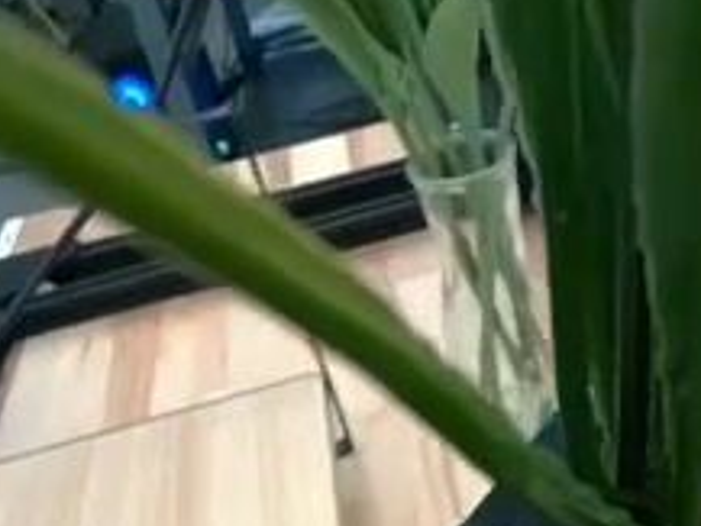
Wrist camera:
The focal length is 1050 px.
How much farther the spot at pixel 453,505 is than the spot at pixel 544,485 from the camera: 38.8 cm.
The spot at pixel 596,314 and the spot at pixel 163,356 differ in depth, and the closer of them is the spot at pixel 596,314.
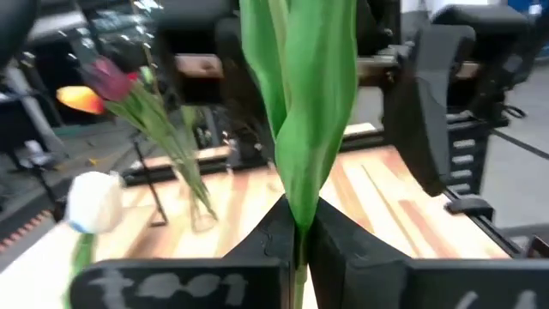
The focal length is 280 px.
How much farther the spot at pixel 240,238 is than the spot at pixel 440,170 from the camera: 36.6 cm.
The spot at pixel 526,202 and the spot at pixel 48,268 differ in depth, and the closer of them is the spot at pixel 48,268.
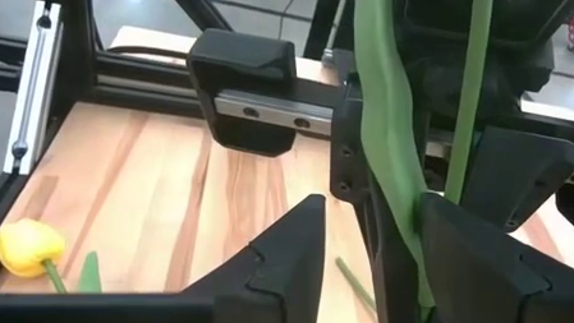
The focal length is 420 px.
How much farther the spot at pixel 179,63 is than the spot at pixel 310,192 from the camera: 8.9 cm.
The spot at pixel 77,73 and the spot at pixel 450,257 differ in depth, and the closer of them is the spot at pixel 450,257.
